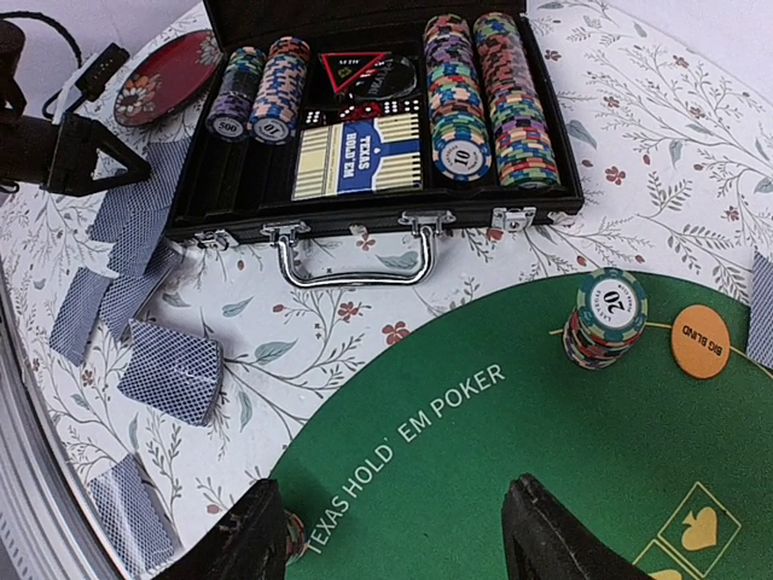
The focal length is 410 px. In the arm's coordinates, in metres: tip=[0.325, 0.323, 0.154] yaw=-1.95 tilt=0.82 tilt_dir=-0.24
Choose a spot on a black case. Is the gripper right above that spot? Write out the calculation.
Black case: pixel (234, 187)
Spot straight below the gripper: (433, 465)
Offset right in the picture ~ -0.146 m
Offset up in the picture ~ 0.208 m
Picture right, in the arm's axes = (cos(yaw), sin(yaw)) = (cos(-1.95), sin(-1.95)) = (-0.370, -0.929)
Picture up, in the arm's axes = (-sin(yaw), cos(yaw)) = (0.929, -0.370)
Move = offset right * picture right + offset up * picture up = -0.146 * (-0.370, -0.929) + 0.208 * (0.929, -0.370) = (0.247, 0.059) m
New position = tip + move = (0.325, 0.323) + (0.247, 0.059) = (0.572, 0.382) m
Length of the move = sqrt(0.247**2 + 0.059**2) = 0.254 m
Lined up (within 0.02 m)? 0.254 >= 0.02, so no
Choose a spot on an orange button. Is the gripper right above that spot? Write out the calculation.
Orange button: pixel (698, 332)
Spot straight below the gripper: (433, 465)
Offset right in the picture ~ 0.180 m
Offset up in the picture ~ 0.061 m
Picture right, in the arm's axes = (cos(yaw), sin(yaw)) = (cos(-1.95), sin(-1.95)) = (-0.370, -0.929)
Picture up, in the arm's axes = (-sin(yaw), cos(yaw)) = (0.929, -0.370)
Move = offset right * picture right + offset up * picture up = 0.180 * (-0.370, -0.929) + 0.061 * (0.929, -0.370) = (-0.010, -0.190) m
New position = tip + move = (0.325, 0.323) + (-0.010, -0.190) = (0.315, 0.133) m
Length of the move = sqrt((-0.010)**2 + (-0.190)**2) = 0.190 m
Lined up (within 0.02 m)? 0.190 >= 0.02, so no
